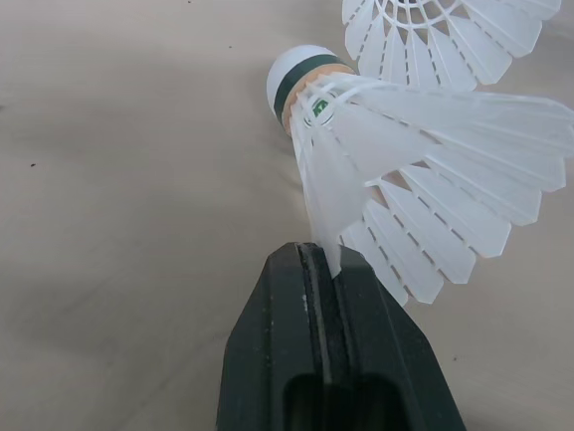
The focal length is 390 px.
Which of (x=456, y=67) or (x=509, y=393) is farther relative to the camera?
(x=456, y=67)

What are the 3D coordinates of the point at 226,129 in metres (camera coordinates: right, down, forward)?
(-0.020, -0.028, 0.130)

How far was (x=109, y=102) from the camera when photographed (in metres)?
0.132

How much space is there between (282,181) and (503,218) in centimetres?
6.3

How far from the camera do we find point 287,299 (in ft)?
0.218

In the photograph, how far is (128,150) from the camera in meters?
0.121

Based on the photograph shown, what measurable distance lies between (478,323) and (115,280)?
95mm

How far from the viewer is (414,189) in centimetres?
11.0

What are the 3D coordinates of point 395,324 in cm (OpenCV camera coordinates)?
(1.8, 1.8, 6.5)

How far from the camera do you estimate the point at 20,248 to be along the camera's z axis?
0.103 meters

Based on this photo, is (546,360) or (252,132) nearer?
(546,360)

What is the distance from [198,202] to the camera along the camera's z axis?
0.113 m

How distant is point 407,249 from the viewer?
0.109 m

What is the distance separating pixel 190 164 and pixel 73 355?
0.201 ft

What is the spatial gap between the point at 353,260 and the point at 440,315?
4.1cm

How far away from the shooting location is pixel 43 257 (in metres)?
0.102

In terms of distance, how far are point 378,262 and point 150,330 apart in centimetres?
6.2

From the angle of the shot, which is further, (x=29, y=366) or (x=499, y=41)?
(x=499, y=41)

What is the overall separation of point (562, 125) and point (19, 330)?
0.138 meters

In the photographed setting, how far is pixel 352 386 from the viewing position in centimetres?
5.8

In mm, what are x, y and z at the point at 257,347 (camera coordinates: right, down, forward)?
(-5, 21, 61)
